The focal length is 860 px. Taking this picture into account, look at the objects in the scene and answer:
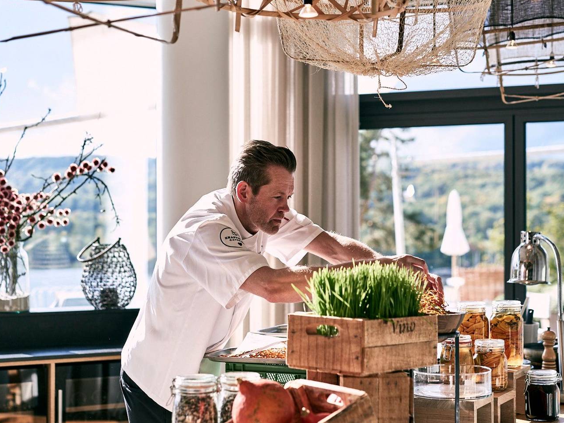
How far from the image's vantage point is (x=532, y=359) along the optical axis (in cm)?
261

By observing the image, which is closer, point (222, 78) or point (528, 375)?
point (528, 375)

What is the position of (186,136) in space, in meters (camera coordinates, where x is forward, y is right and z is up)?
(4.43, -0.50, 0.39)

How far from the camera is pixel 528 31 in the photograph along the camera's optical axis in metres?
3.05

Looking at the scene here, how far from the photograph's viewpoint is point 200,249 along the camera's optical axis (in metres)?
2.37

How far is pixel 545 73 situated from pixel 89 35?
2.48m

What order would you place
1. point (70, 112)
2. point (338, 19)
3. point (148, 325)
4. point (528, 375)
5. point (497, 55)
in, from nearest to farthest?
point (338, 19)
point (528, 375)
point (148, 325)
point (497, 55)
point (70, 112)

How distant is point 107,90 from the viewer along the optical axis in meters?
4.62

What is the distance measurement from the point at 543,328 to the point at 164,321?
2.50 meters

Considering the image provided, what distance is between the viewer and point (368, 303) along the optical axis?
5.06 ft

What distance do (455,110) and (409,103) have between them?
250 mm

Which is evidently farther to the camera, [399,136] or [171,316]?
[399,136]

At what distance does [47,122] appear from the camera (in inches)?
176

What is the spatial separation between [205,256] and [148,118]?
247 centimetres

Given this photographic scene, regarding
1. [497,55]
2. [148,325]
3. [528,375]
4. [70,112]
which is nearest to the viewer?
[528,375]

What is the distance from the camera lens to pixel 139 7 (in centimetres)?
469

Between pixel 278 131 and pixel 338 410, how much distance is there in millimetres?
3153

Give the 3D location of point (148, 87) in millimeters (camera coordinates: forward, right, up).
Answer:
(4708, -737, 682)

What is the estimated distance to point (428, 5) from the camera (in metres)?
2.23

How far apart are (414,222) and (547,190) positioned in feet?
2.40

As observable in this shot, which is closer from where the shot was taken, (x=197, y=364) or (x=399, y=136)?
(x=197, y=364)

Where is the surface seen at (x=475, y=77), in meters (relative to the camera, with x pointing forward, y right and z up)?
(4.58, 1.03, 0.72)

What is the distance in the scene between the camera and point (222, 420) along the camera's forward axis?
1.51 meters
